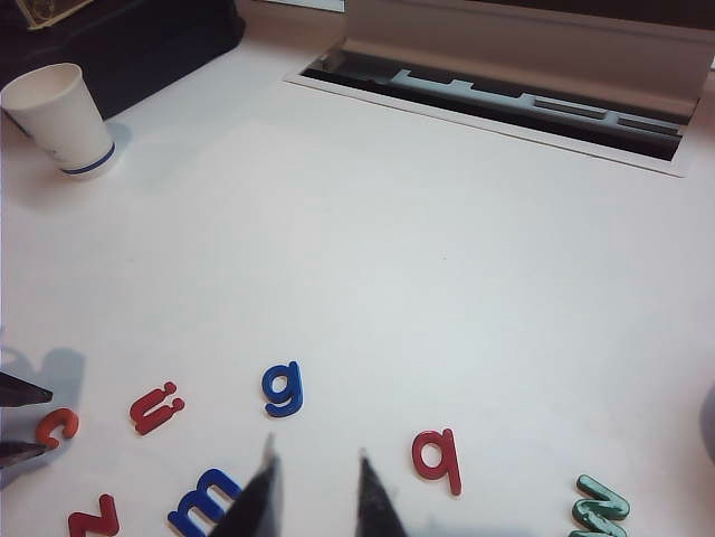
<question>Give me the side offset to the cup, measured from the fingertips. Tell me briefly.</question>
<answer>25.0cm left, roughly.</answer>
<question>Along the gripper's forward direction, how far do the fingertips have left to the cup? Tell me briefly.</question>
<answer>Around 36.5cm to go.</answer>
